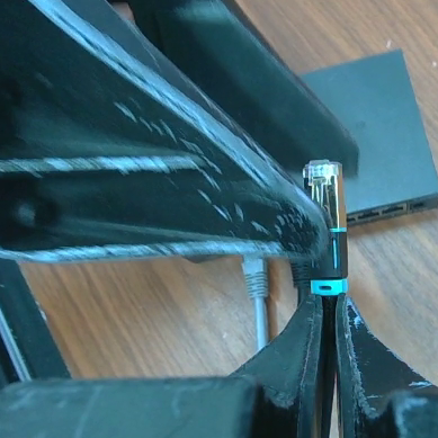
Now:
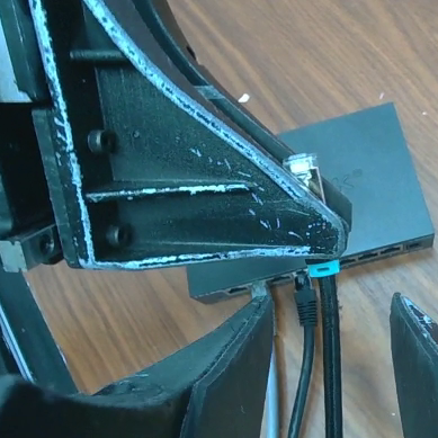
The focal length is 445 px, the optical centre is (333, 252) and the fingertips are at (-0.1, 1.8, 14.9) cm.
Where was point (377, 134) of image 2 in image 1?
[383, 85]
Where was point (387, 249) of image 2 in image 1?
[390, 208]
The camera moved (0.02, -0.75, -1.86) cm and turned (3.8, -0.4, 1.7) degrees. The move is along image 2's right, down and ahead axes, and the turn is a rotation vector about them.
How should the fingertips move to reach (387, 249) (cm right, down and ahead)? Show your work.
Same point in image 1: (390, 208)
Lens distortion: small
Corrected for the turn = (390, 208) rotated by (-3.8, 0.4, -1.7) degrees = (392, 236)
Parallax in y = 236 - 249 = -13 px
Pixels from centre = 236 - 252 = -16 px
Depth = (focal length * move down - pixels from centre * move ahead) / parallax = (445 * (-0.75) - (-16) * (-1.86)) / (-13) = (-333.75 - 29.76) / (-13) = -363.51 / (-13) = 28.0 cm
Right of the camera = (x - centre x) * depth / focal length = (387 - 333) * 28.0 / 445 = 3.4 cm
Down from the camera = (y - centre y) * depth / focal length = (249 - 252) * 28.0 / 445 = -0.2 cm
From the fingertips = (right, down, depth) - fingertips = (3.4, -0.2, 28.0) - (-0.1, 1.8, 14.9) = (3.5, -2.0, 13.1) cm
Would the fingertips close on that exact spot? no
